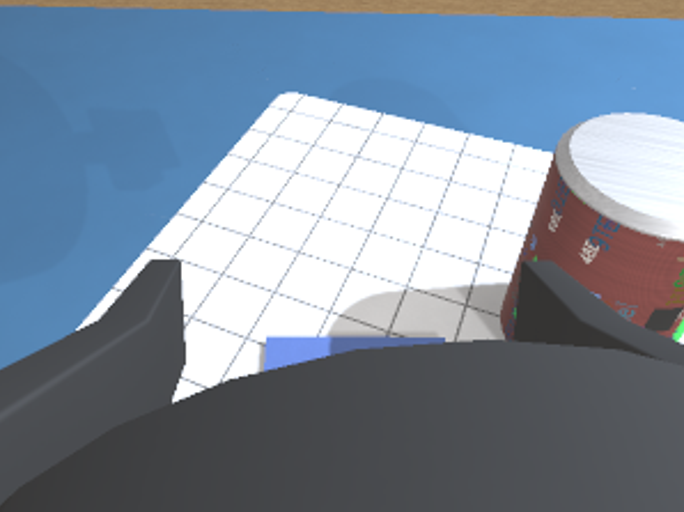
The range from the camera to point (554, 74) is 49cm.
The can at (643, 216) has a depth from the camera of 21cm.
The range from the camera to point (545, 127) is 44cm.
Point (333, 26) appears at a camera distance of 53cm.
